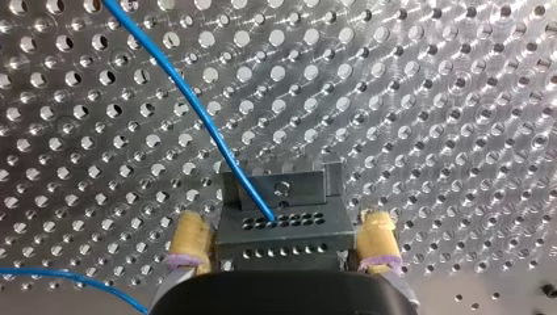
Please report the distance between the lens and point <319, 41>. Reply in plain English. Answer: Relative to the camera, point <319, 41> sits at a depth of 22.8 centimetres.
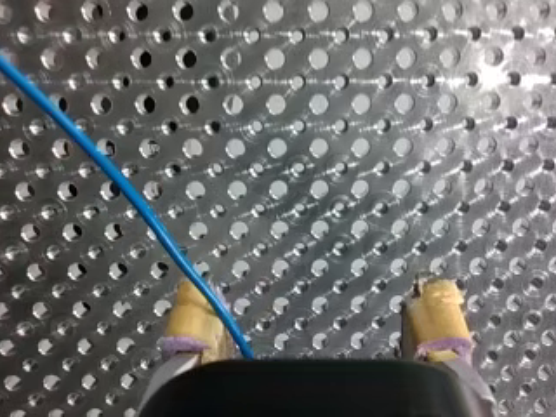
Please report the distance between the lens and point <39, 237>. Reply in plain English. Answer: Relative to the camera, point <39, 237> sits at a depth of 26.2 centimetres.
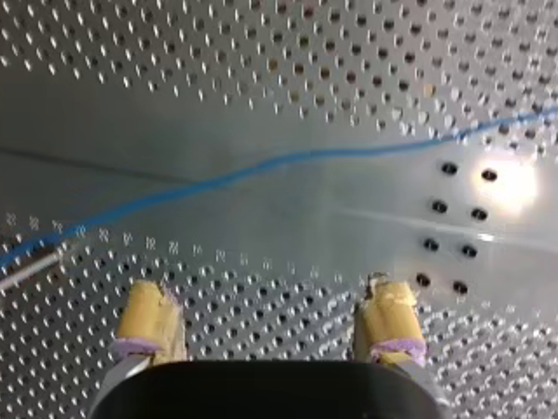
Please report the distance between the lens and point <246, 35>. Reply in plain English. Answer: Relative to the camera, point <246, 35> sits at a depth of 40.3 centimetres.
